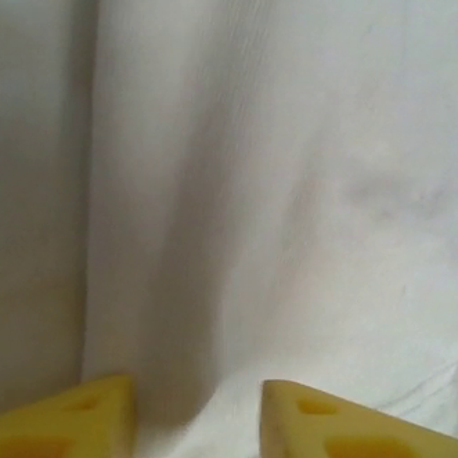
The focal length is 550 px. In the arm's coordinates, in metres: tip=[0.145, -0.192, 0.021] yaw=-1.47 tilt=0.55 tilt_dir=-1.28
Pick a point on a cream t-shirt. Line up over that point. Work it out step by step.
Cream t-shirt: at (342, 147)
Going straight down, the gripper lands at: (193, 399)
Gap right in the picture ≈ 0.033 m
Gap up in the picture ≈ 0.041 m
Picture right, in the arm's axes = (cos(yaw), sin(yaw)) = (cos(-1.47), sin(-1.47)) = (0.101, -0.995)
Picture up, in the arm's axes = (-sin(yaw), cos(yaw)) = (0.995, 0.101)
Move = gap right × picture right + gap up × picture up = 0.033 × (0.101, -0.995) + 0.041 × (0.995, 0.101) = (0.044, -0.029) m
Goal = tip + move = (0.145, -0.192) + (0.044, -0.029) = (0.189, -0.221) m
Length of the move = √(0.044² + (-0.029)²) = 0.053 m
Lined up already (within 0.02 m)? 0.053 ≥ 0.02, so no
